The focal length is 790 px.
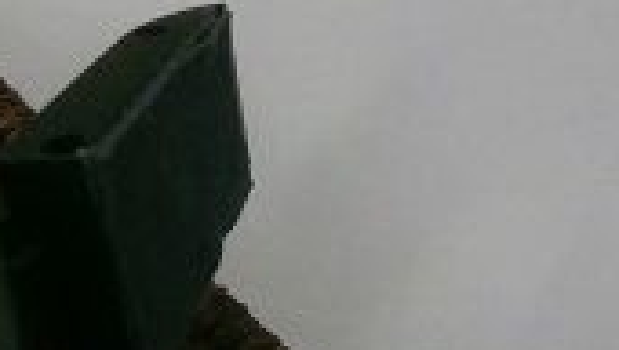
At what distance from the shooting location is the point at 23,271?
0.080 metres

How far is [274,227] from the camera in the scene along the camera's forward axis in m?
0.247

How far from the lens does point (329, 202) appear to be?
251 millimetres

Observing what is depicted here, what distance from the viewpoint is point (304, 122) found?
26.5cm

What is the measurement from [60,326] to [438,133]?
0.621 feet

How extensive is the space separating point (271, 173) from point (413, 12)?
8.3 centimetres

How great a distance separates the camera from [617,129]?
0.259 meters

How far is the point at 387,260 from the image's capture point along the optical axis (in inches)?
9.47

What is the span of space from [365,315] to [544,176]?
7.5 cm

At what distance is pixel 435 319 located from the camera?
23.1 cm

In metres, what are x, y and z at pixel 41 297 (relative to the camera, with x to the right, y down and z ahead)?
(-0.026, 0.012, 0.085)

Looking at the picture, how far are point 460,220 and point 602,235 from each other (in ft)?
0.151

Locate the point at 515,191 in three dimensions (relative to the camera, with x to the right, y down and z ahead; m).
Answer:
(0.067, 0.005, 0.250)

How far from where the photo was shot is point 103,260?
82 millimetres

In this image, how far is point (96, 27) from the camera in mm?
288

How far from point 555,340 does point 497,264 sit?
2.9 cm

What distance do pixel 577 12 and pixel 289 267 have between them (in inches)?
5.71

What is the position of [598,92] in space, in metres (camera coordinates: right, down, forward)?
(0.103, -0.029, 0.267)
